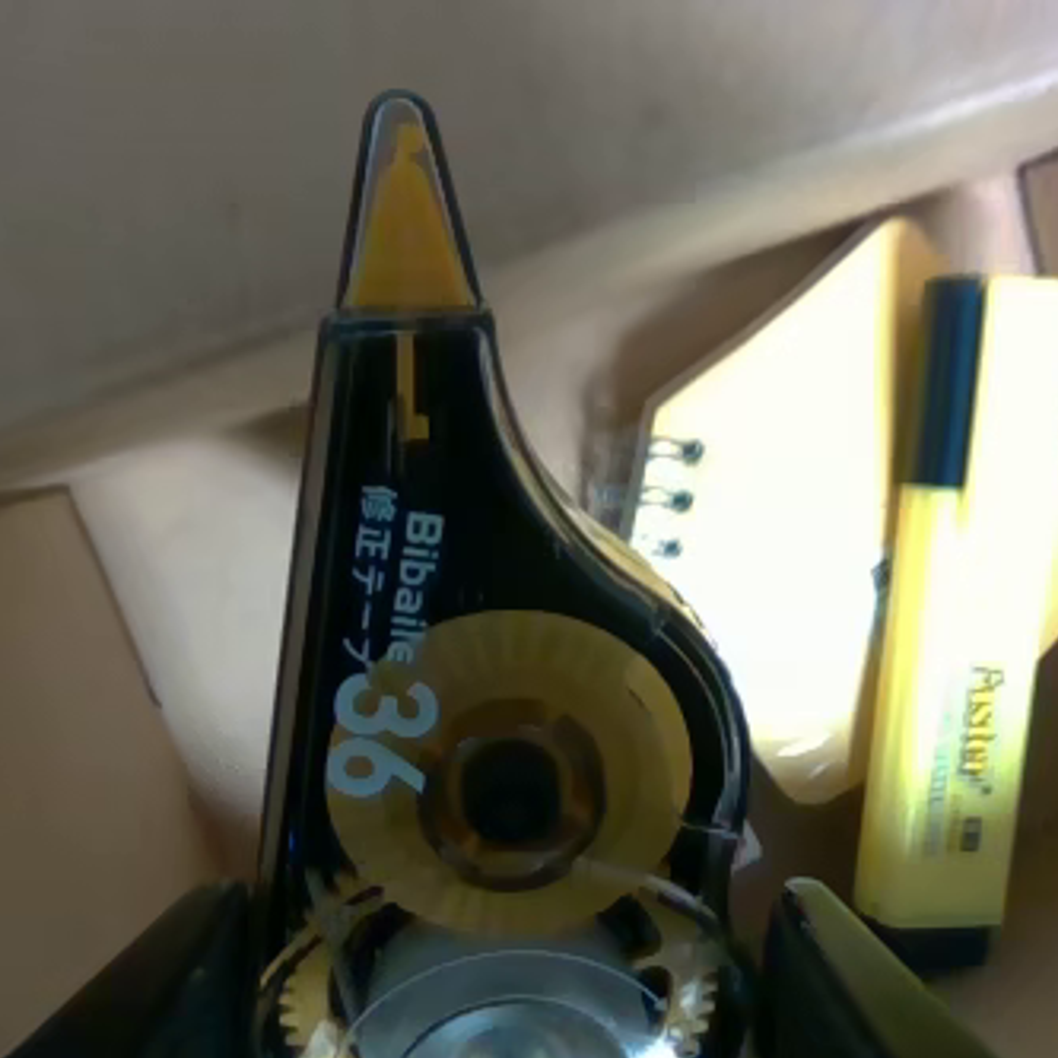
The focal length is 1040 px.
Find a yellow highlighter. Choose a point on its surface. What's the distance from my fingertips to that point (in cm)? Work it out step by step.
Where the fingertips would meet: at (492, 939), depth ≈ 9.5 cm
Yellow highlighter: at (976, 503), depth ≈ 16.3 cm
Forward = object depth - fingertip depth = 16.3 - 9.5 = 6.8 cm
Right of the fingertips ≈ 7.6 cm
Down from the fingertips ≈ -4.5 cm
Total distance = √(forward² + right² + down²) = √(6.8² + 7.6² + (-4.5)²) = 11.1 cm
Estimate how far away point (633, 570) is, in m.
0.076
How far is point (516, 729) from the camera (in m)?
0.076
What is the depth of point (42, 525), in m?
0.159
